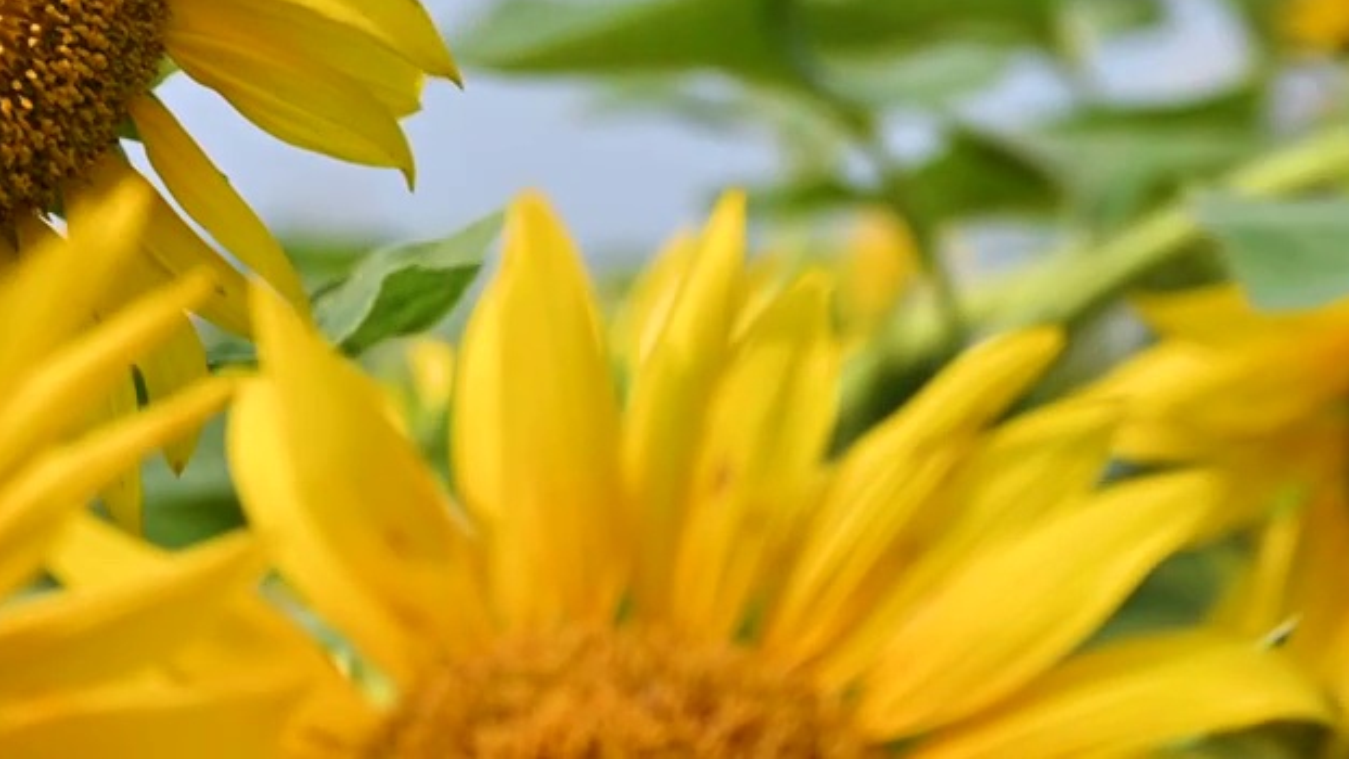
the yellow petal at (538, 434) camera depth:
65 cm
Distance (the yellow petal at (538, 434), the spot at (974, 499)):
7 cm
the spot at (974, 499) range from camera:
66 cm
